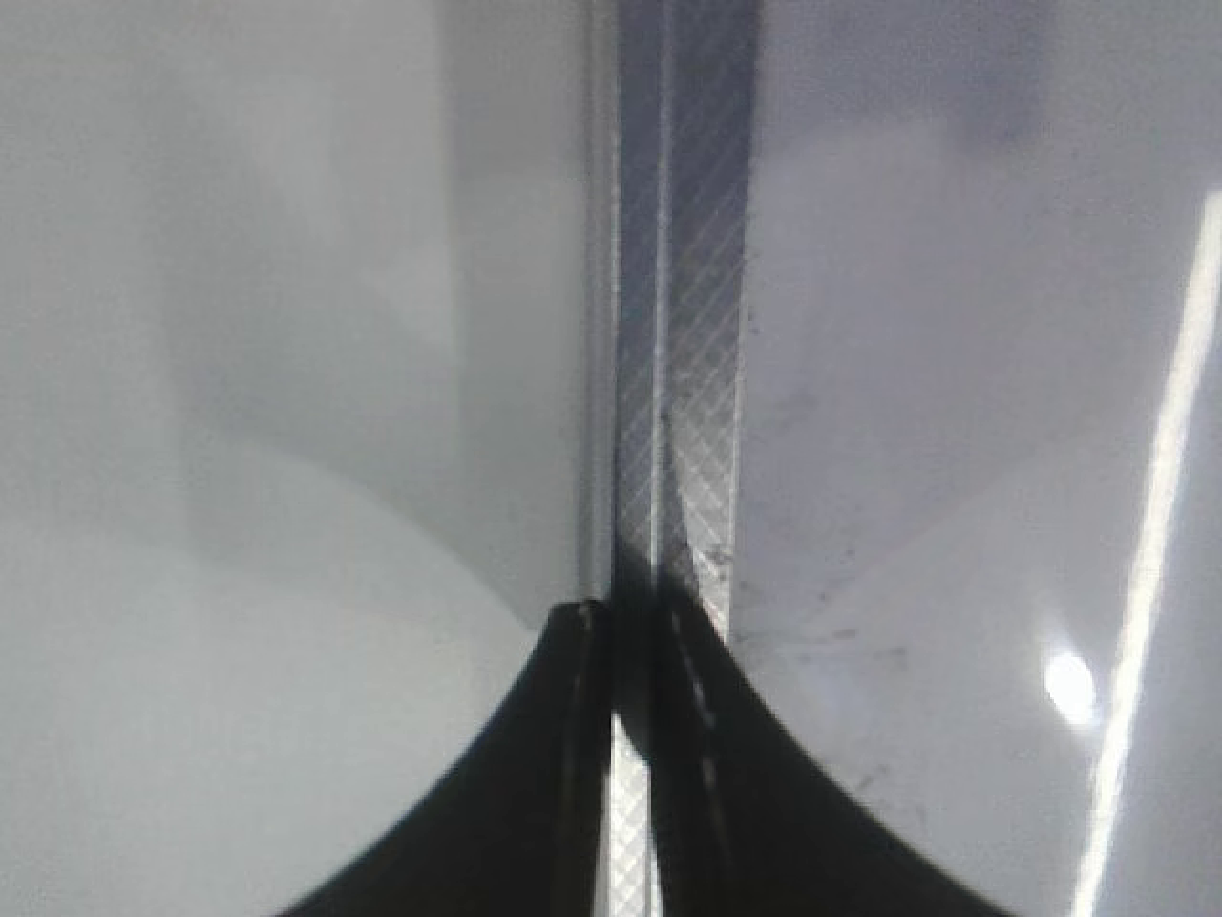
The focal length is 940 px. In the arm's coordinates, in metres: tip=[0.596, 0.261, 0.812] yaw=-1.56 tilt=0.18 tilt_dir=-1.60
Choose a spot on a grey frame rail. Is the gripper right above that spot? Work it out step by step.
Grey frame rail: at (680, 381)
Spot straight below the gripper: (613, 642)
Offset right in the picture ~ 0.007 m
Offset up in the picture ~ 0.039 m
Picture right, in the arm's axes = (cos(yaw), sin(yaw)) = (cos(-1.56), sin(-1.56)) = (0.011, -1.000)
Picture up, in the arm's axes = (-sin(yaw), cos(yaw)) = (1.000, 0.011)
Move = offset right * picture right + offset up * picture up = 0.007 * (0.011, -1.000) + 0.039 * (1.000, 0.011) = (0.039, -0.007) m
Target = tip + move = (0.596, 0.261) + (0.039, -0.007) = (0.635, 0.254) m
Distance to move = sqrt(0.039**2 + (-0.007)**2) = 0.040 m
Lined up (within 0.02 m)? 0.040 >= 0.02, so no
